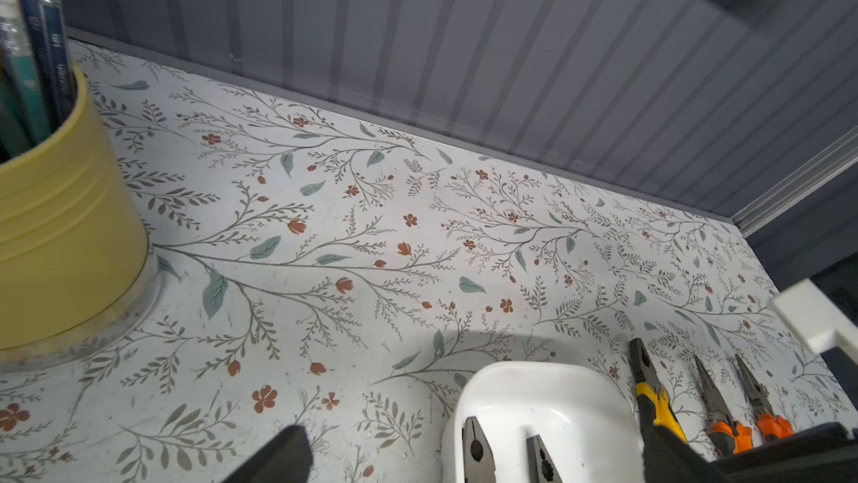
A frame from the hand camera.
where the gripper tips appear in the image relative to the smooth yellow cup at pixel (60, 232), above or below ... below
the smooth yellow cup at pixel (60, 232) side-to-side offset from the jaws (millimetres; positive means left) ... 192
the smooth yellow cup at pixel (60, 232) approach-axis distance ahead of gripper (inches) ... 3.3
